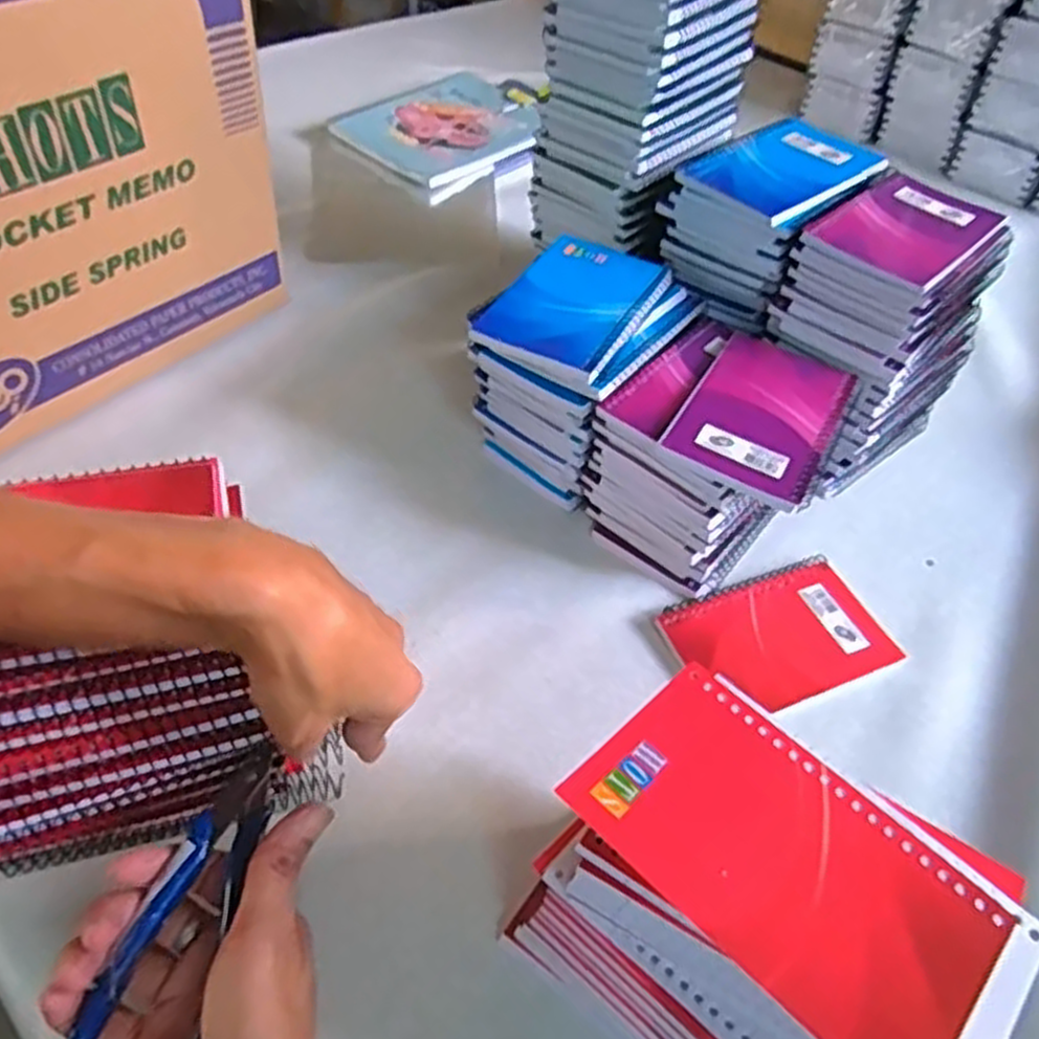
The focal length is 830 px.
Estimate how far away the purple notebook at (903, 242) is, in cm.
52.4
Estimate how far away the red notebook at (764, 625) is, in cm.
50.1
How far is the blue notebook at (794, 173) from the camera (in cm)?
56.3
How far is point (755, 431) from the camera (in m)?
0.486
